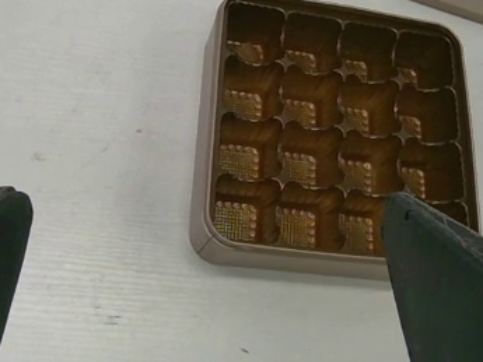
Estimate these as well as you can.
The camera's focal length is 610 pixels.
Q: Does the brown gridded tin at <336, 108> have a width above 4 inches?
[1] Yes
[2] No
A: 1
Q: which way must the brown gridded tin at <336, 108> travel sideways to end up centred in the photo?
[1] right
[2] left
A: 2
